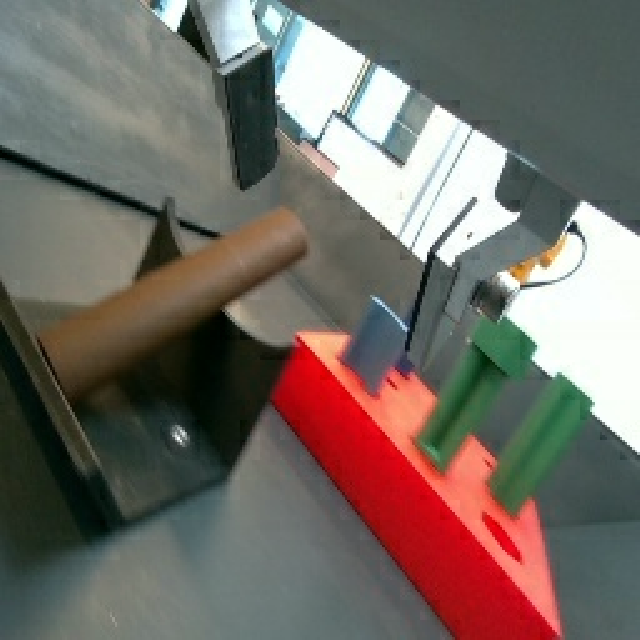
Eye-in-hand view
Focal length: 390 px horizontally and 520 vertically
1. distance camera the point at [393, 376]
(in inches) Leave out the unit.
16.6
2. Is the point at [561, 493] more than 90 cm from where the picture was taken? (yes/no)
no
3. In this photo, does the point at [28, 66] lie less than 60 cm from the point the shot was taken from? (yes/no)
yes
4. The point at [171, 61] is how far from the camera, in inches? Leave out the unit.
20.2
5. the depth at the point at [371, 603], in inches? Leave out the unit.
9.1
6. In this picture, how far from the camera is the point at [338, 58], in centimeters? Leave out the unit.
375.4
